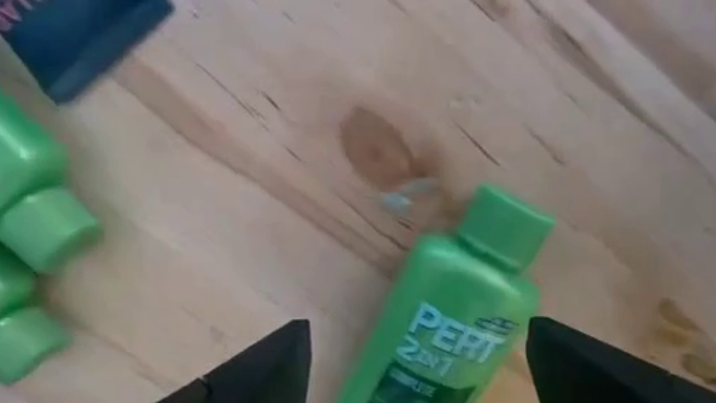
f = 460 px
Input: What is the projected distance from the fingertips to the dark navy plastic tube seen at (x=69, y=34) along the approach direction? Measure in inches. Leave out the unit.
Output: 1.6
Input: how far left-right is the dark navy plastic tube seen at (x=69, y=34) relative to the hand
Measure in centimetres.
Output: left 9.7
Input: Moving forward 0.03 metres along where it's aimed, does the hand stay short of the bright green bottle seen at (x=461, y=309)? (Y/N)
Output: N.
